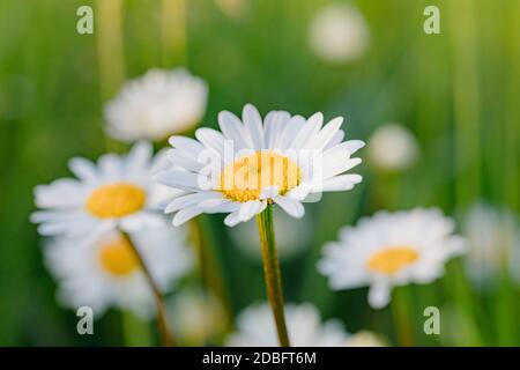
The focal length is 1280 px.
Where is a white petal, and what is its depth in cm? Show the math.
Pixel: (188, 200)
Edge pixels: (164, 209), (216, 193)
Size in the image = sqrt((216 - 164)**2 + (209 - 193)**2) = 54 px
Physical size ~ 1.1 cm
Depth = focal length * physical size / size in the image = 1280 * 1.1 / 54 = 26.1 cm
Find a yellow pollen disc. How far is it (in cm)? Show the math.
Pixel: (258, 176)
Edge pixels: (220, 184), (298, 168)
Size in the image = sqrt((298 - 220)**2 + (184 - 168)**2) = 80 px
Physical size ~ 1.7 cm
Depth = focal length * physical size / size in the image = 1280 * 1.7 / 80 = 27.2 cm
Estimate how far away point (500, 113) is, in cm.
38.2
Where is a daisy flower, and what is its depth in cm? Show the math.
Pixel: (259, 176)
Edge pixels: (166, 206), (363, 143)
Size in the image = sqrt((363 - 166)**2 + (206 - 143)**2) = 207 px
Physical size ~ 4.4 cm
Depth = focal length * physical size / size in the image = 1280 * 4.4 / 207 = 27.2 cm
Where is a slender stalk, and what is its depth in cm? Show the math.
Pixel: (272, 272)
Edge pixels: (267, 205), (283, 346)
Size in the image = sqrt((283 - 267)**2 + (346 - 205)**2) = 142 px
Physical size ~ 3.0 cm
Depth = focal length * physical size / size in the image = 1280 * 3.0 / 142 = 27.0 cm
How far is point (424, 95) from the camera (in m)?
0.398
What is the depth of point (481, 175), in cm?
38.9
